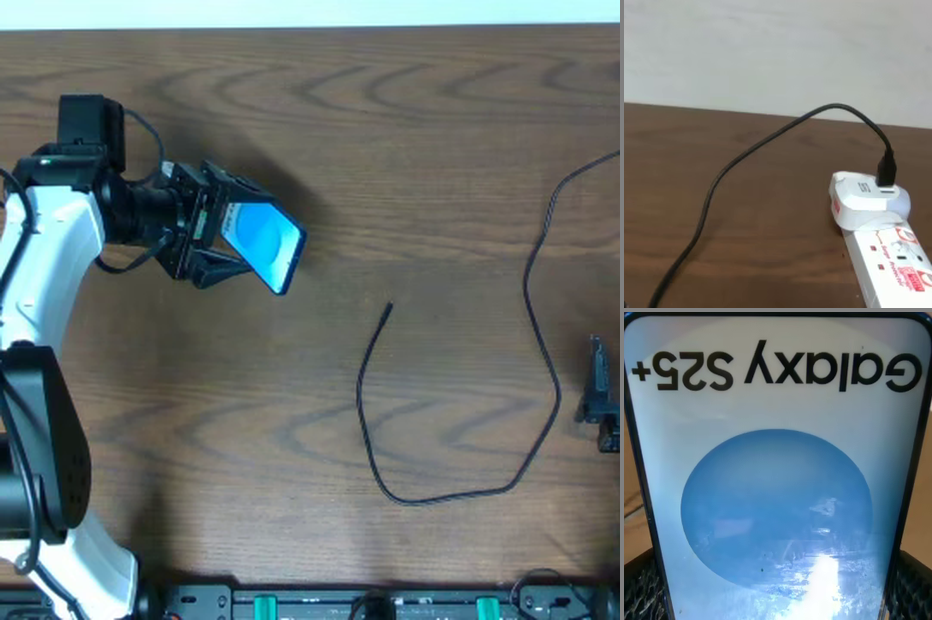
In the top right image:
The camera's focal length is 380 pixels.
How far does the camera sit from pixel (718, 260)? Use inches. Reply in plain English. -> Measured from the camera, pixel (718, 260) is 13.0 inches away.
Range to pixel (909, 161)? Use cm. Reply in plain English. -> Pixel (909, 161) is at a depth of 54.5 centimeters.
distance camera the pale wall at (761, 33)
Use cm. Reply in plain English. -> The depth of the pale wall at (761, 33) is 56.8 centimeters.
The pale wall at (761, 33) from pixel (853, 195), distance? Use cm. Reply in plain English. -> A straight line from the pale wall at (761, 33) to pixel (853, 195) would be 32.1 centimeters long.
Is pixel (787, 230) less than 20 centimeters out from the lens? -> No.
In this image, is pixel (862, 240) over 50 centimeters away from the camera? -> No.
